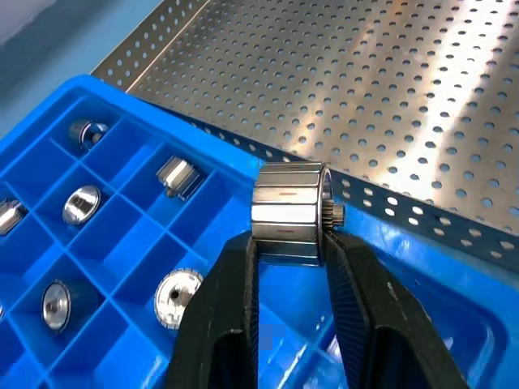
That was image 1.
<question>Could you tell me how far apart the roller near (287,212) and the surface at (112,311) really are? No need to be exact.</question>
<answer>16 cm</answer>
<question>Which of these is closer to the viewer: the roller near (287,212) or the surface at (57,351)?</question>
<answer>the roller near (287,212)</answer>
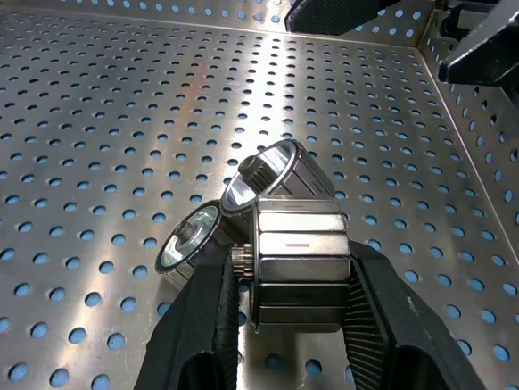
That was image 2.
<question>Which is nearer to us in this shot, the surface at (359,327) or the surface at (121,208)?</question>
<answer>the surface at (359,327)</answer>
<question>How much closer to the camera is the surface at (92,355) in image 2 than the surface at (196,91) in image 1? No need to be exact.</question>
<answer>24 cm</answer>
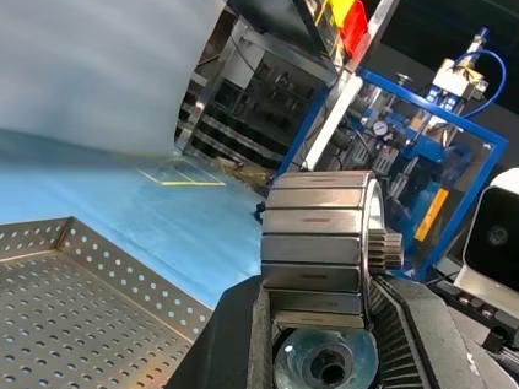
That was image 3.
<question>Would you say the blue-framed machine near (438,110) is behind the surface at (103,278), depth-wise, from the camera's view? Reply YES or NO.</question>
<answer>YES</answer>
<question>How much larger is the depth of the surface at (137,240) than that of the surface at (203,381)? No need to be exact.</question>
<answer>58 cm</answer>
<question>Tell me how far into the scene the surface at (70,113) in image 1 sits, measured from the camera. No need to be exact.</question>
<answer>27 cm</answer>
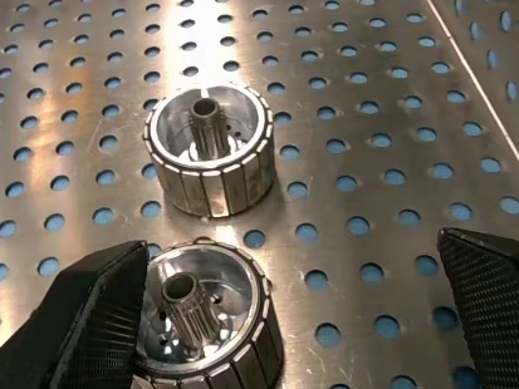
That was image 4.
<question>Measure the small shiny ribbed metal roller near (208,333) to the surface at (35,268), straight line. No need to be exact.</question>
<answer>7 cm</answer>
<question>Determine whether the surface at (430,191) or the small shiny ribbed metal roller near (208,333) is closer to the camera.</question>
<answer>the small shiny ribbed metal roller near (208,333)</answer>
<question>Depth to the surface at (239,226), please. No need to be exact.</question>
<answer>14 cm</answer>
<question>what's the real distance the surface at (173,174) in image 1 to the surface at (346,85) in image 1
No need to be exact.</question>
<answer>19 cm</answer>
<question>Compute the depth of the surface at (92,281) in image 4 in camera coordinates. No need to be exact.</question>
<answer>8 cm</answer>
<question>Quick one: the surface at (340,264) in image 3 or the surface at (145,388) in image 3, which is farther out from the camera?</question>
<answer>the surface at (145,388) in image 3</answer>
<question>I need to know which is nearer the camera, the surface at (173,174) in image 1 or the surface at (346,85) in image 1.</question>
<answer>the surface at (173,174) in image 1</answer>
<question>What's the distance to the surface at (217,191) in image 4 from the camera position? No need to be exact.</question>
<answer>13 cm</answer>
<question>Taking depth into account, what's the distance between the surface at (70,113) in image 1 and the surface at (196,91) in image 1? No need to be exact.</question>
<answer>14 cm</answer>
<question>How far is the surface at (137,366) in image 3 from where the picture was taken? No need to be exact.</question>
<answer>39 cm</answer>
